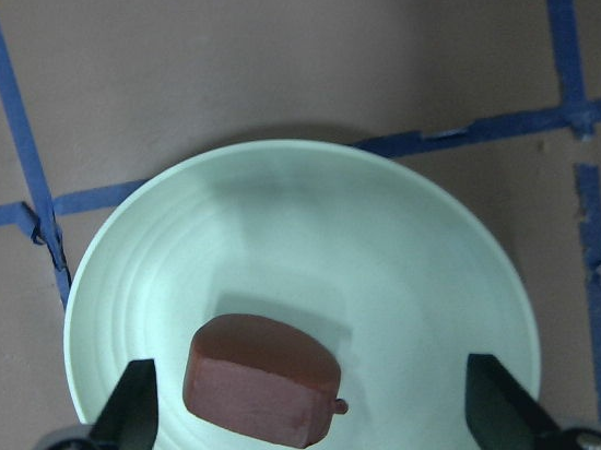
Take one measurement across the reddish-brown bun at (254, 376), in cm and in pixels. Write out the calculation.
Actual size ≈ 6.7 cm
Edges: (188, 356), (345, 404)
Apparent size = √((345 − 188)² + (404 − 356)²) = 164 px
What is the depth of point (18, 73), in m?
0.23
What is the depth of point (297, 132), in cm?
21.9
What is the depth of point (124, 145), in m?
0.23
